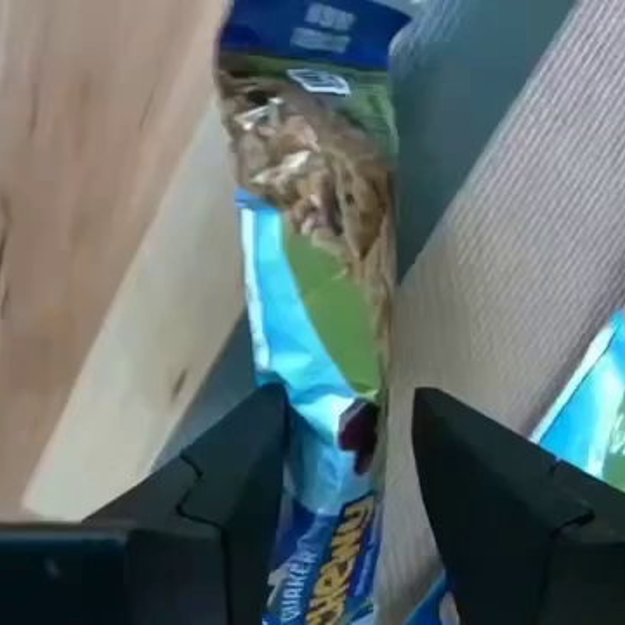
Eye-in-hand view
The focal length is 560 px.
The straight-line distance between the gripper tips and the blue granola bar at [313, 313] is 3 cm.
